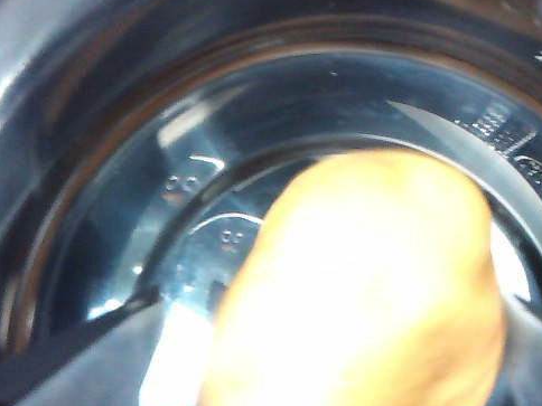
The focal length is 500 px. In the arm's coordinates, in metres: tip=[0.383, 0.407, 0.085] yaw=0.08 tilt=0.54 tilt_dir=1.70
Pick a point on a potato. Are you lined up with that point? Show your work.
Potato: at (353, 313)
Spot straight below the gripper: (328, 298)
Gap right in the picture ~ 0.005 m
Gap up in the picture ~ -0.001 m
Picture right, in the arm's axes = (cos(yaw), sin(yaw)) = (cos(0.08), sin(0.08)) = (0.997, 0.080)
Picture up, in the arm's axes = (-sin(yaw), cos(yaw)) = (-0.080, 0.997)
Move = gap right * picture right + gap up * picture up = 0.005 * (0.997, 0.080) + (-0.001) * (-0.080, 0.997) = (0.005, -0.001) m
Target = tip + move = (0.383, 0.407) + (0.005, -0.001) = (0.388, 0.406) m
Length of the move = sqrt(0.005**2 + (-0.001)**2) = 0.005 m
Lined up (within 0.02 m)? 0.005 < 0.02, so yes
